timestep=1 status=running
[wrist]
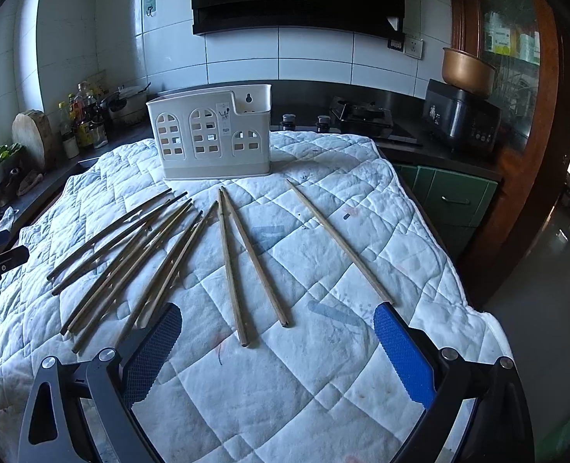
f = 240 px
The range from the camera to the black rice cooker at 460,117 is 22.3 in.
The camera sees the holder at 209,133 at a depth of 12.8 in.
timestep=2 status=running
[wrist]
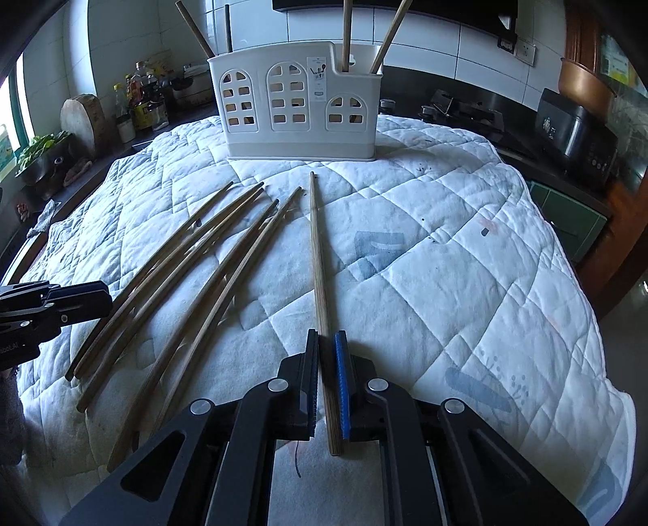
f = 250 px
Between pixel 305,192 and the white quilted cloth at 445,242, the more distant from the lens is pixel 305,192.
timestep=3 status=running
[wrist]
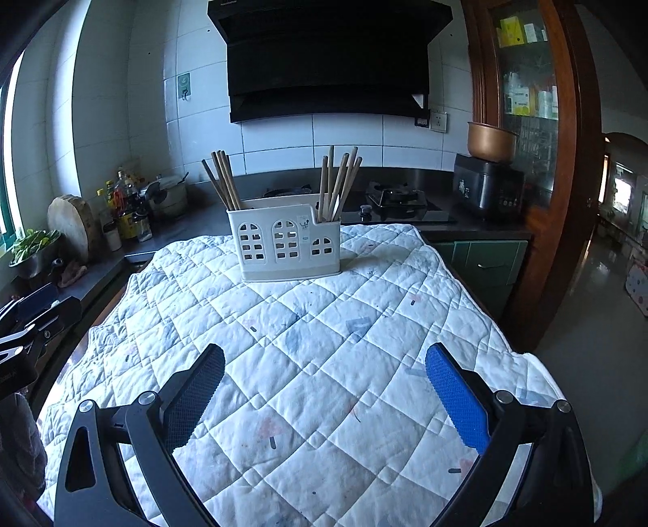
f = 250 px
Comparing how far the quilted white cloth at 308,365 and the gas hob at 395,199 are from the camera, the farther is the gas hob.
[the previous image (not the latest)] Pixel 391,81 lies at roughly 27.8 in from the camera.
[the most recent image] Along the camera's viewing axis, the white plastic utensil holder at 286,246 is 16.9 in out.
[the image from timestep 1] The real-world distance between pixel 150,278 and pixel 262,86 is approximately 12.7 in.
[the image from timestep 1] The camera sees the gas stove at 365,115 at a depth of 29.2 in.
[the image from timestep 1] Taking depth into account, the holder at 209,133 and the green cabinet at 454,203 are 31.0 in apart.
